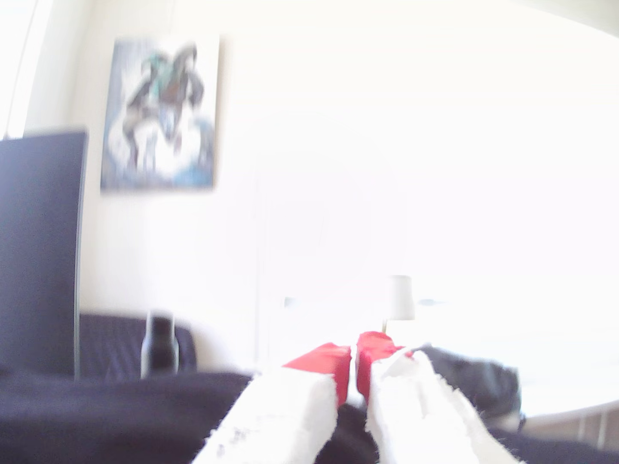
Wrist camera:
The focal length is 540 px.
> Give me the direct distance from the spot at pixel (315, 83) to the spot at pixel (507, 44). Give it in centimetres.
59.9 cm
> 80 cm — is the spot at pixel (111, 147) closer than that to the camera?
Nope
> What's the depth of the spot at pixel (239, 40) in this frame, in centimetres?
131.1 cm
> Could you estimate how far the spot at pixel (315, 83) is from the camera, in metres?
1.311 m
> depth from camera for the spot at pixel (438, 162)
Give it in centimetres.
131.3 cm
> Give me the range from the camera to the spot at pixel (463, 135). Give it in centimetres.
132.8 cm
